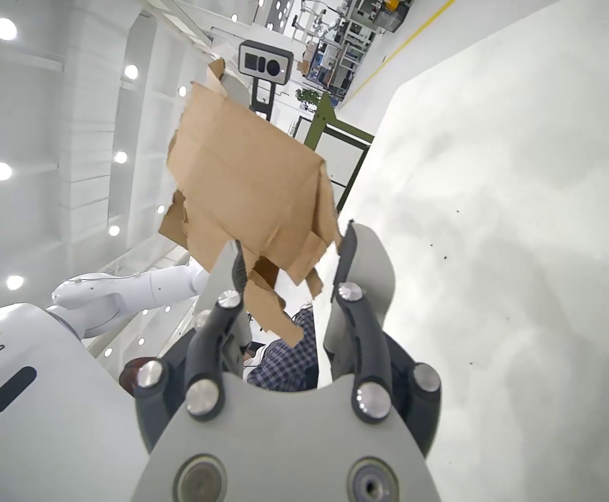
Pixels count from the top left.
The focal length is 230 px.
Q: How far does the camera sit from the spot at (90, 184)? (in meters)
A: 3.66 meters.
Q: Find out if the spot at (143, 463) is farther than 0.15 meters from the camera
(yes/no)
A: Yes.
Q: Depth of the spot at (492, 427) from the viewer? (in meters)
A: 0.13 meters.
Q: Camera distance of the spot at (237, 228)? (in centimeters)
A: 16 centimeters.
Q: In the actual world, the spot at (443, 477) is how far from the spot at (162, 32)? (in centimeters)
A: 602 centimeters.
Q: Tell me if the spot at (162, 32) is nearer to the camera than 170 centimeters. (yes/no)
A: No.
